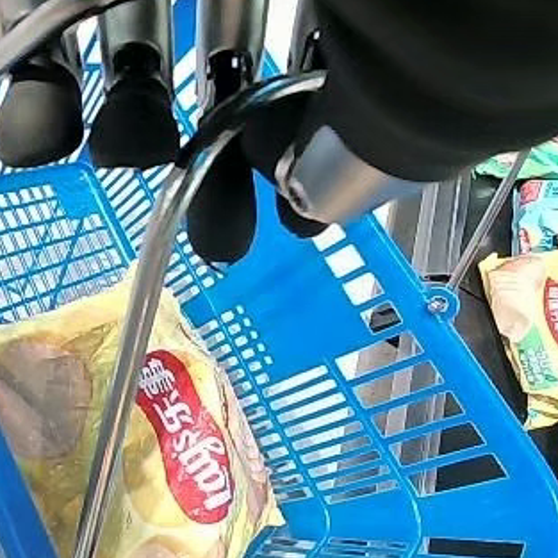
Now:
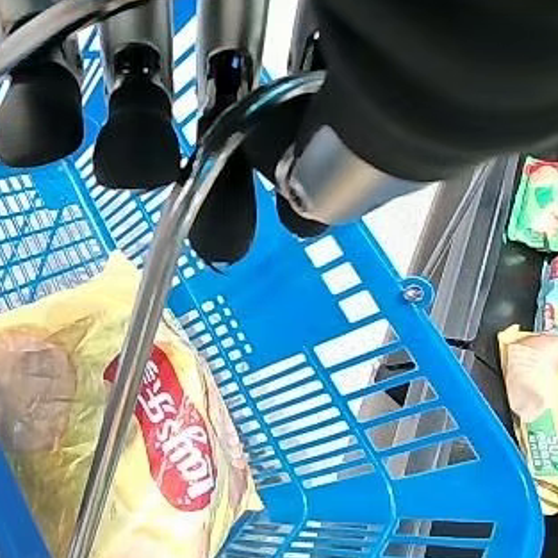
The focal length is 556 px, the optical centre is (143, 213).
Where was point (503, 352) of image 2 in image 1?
[485, 280]
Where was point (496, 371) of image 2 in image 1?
[481, 299]
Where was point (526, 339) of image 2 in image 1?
[505, 264]
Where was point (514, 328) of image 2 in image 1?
[493, 257]
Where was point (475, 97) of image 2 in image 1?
on the gripper
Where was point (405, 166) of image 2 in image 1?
on the gripper
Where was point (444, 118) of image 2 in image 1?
on the gripper
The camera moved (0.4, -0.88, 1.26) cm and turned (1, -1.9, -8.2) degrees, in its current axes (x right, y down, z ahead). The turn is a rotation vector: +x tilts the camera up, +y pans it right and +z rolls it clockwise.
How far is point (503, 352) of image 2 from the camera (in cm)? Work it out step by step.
In image 1: (485, 280)
Lens distortion: small
Without the rotation = (485, 280) rotated by (-1, 1.9, 8.2) degrees = (498, 342)
Parallax in y = 342 - 352 = -10 px
Pixels from centre = 342 - 213 = 129 px
Depth = (focal length * move down - pixels from centre * move ahead) / parallax = (556 * (-0.88) - 129 * 1.26) / (-10) = (-489.28 - 162.54) / (-10) = -651.82 / (-10) = 65.2 cm
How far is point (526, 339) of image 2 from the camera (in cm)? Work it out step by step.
In image 1: (505, 264)
Lens distortion: small
Without the rotation = (505, 264) rotated by (-1, 1.9, 8.2) degrees = (521, 329)
Parallax in y = 329 - 339 = -10 px
Pixels from centre = 329 - 213 = 116 px
Depth = (focal length * move down - pixels from centre * move ahead) / parallax = (556 * (-0.88) - 116 * 1.26) / (-10) = (-489.28 - 146.16) / (-10) = -635.44 / (-10) = 63.5 cm
